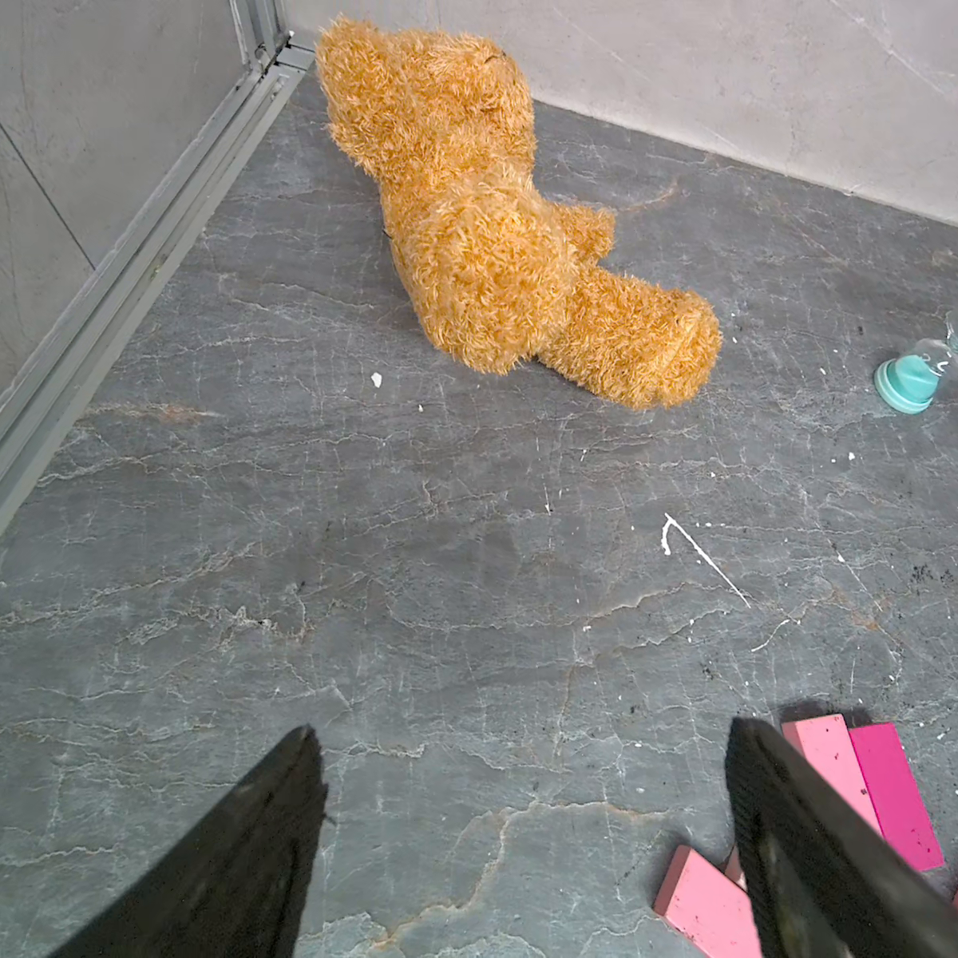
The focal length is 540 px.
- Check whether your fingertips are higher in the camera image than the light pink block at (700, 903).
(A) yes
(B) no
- A
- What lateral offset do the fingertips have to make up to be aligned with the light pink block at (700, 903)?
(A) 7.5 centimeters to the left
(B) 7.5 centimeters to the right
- B
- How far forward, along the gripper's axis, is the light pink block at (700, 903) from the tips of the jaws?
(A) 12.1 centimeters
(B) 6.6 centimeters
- B
